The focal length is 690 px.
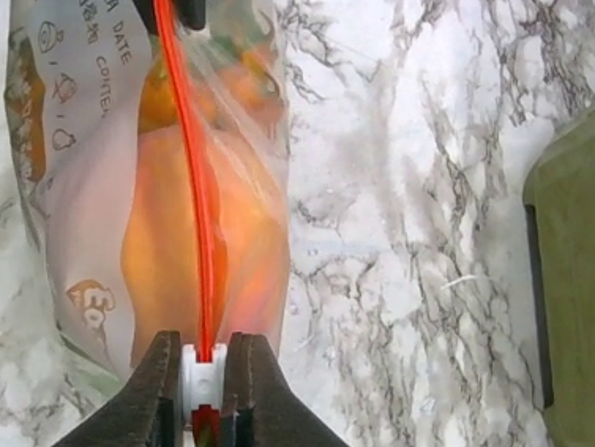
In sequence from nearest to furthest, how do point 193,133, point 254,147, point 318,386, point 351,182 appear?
point 193,133, point 254,147, point 318,386, point 351,182

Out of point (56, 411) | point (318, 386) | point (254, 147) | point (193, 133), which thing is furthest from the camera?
point (318, 386)

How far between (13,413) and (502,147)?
344 millimetres

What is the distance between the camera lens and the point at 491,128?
0.465 m

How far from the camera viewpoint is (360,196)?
0.432 m

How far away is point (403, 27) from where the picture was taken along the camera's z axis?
465mm

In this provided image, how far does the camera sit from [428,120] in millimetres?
455

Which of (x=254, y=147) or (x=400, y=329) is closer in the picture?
(x=254, y=147)

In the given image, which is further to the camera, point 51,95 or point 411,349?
point 411,349

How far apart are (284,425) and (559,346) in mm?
352

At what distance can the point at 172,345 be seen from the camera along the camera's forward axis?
13.0cm

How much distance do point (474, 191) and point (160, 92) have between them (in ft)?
1.017

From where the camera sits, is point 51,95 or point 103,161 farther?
point 51,95

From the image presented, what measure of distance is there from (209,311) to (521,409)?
336mm

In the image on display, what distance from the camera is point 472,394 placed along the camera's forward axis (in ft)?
1.385

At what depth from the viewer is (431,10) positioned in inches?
18.64

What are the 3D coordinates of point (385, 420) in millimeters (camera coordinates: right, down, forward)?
(52, 117, 405)

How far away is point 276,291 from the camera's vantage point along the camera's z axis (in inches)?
7.02

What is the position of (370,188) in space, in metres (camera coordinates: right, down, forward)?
(0.044, -0.021, 0.435)

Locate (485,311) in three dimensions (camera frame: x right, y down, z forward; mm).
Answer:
(116, 56, 436)

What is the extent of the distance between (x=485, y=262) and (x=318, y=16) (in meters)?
0.191

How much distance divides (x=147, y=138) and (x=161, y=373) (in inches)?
3.24

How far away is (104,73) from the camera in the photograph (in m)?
0.197
